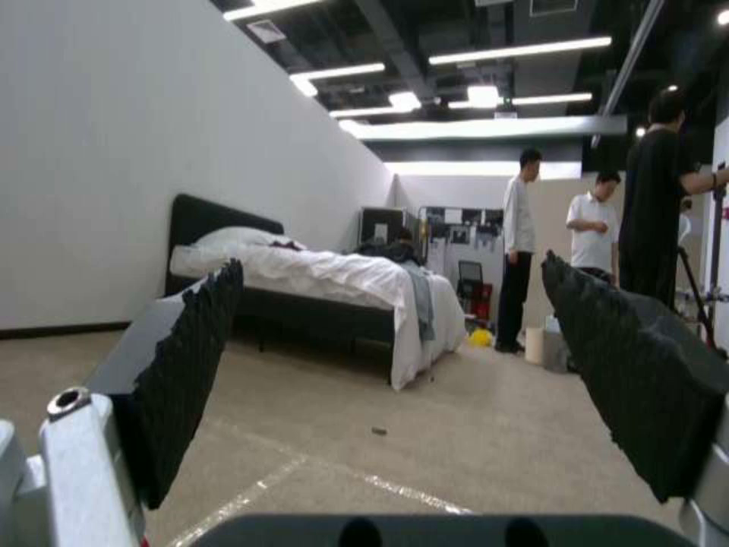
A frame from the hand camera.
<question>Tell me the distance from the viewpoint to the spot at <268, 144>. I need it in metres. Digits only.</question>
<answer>3.923</answer>
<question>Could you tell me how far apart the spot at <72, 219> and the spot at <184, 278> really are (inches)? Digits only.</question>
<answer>29.7</answer>
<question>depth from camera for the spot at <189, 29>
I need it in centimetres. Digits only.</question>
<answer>298.1</answer>
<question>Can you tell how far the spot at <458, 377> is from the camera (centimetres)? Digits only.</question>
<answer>249.0</answer>
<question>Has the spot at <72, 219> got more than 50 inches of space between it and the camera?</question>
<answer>Yes.</answer>
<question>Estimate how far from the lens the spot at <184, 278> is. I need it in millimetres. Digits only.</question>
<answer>2823</answer>
